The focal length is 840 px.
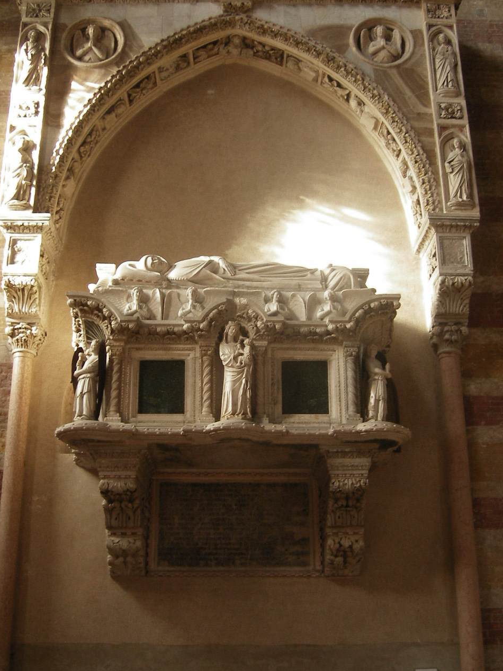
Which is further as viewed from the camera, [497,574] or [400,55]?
[400,55]

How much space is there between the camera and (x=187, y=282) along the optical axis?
24.3 feet

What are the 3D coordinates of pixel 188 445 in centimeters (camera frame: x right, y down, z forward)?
(-51, 89, 682)

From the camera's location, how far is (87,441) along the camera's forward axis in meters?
6.73

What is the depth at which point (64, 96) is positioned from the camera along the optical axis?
8502 millimetres

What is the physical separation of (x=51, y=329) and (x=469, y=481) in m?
4.07

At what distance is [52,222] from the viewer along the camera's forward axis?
7.99 meters

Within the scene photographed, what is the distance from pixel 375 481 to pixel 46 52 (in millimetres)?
5333

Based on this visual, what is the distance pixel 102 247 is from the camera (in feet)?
27.3

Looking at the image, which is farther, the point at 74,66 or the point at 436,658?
the point at 74,66

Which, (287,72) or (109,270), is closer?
(109,270)

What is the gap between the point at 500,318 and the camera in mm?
8007

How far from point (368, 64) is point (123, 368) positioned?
164 inches

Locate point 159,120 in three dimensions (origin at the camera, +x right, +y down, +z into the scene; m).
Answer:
(-0.98, -2.27, 8.93)

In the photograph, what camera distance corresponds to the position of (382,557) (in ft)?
23.9

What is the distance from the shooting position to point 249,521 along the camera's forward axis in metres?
7.33

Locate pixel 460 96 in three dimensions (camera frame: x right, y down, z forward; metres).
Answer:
(2.09, -2.38, 8.40)

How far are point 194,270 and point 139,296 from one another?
0.60 m

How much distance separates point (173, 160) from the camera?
8.74 meters

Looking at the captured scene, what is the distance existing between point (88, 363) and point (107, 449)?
724 mm

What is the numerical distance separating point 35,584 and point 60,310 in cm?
251
